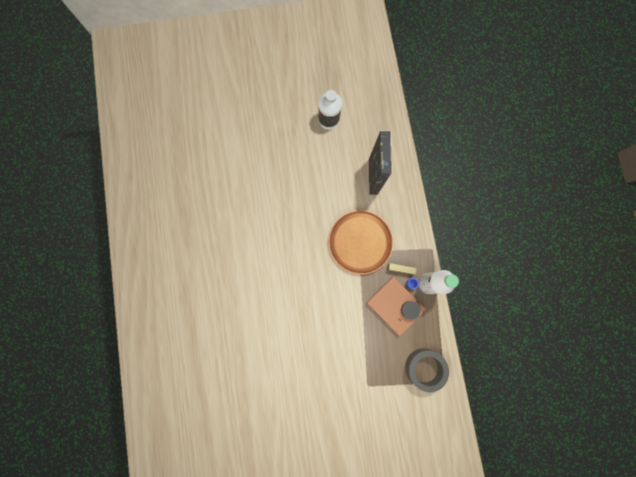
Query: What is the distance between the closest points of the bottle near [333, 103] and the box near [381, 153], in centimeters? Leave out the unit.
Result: 14.1
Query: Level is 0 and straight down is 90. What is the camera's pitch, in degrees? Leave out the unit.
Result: 81
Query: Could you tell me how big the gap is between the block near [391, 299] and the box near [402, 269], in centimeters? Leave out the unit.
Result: 1.6
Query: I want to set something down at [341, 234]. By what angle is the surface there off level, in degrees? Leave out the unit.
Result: 1
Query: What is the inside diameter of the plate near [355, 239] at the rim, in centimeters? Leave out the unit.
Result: 18.0
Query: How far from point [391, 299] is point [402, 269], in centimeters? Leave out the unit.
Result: 9.0
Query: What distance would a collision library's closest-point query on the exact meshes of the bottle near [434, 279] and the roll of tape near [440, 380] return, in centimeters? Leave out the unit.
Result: 15.2
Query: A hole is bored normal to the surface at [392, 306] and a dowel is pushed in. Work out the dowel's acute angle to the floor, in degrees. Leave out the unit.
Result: 90
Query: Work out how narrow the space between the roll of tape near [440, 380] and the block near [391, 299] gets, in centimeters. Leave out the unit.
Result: 5.9
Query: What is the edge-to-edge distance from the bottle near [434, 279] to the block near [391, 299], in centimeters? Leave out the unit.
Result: 3.3
